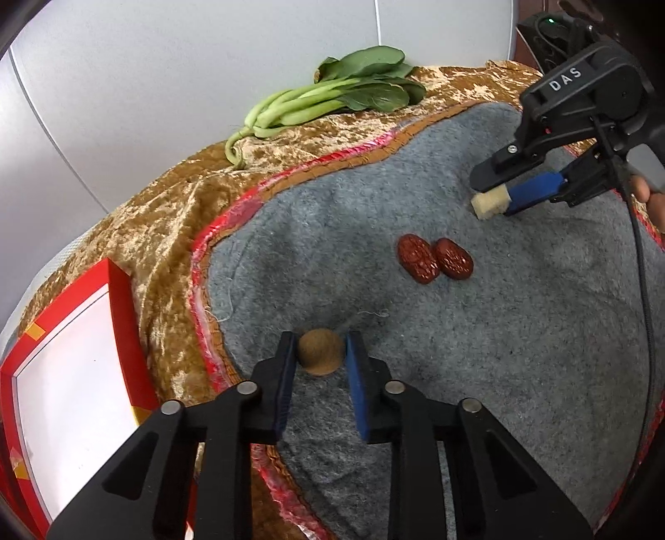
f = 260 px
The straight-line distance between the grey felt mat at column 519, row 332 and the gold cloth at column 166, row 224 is 26.0 cm.
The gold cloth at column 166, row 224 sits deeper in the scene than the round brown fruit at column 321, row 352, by 7.0 cm.
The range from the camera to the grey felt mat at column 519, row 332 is 10.9 cm.
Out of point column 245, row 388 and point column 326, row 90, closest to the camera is point column 245, row 388.
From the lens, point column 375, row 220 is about 15.3 cm away.
